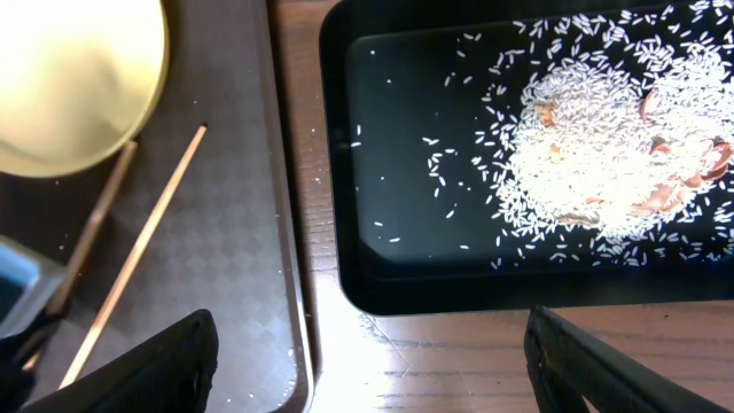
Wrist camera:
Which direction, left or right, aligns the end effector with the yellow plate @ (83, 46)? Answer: left
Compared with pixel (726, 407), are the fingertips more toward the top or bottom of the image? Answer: Top.
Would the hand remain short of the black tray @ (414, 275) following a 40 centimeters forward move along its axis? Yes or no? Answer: No.
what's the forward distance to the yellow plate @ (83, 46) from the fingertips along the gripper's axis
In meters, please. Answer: 0.209
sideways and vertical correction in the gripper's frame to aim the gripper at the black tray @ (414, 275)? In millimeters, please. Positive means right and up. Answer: (+35, -83)
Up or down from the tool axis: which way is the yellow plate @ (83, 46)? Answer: up
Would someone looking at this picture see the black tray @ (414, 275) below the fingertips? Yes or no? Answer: No.
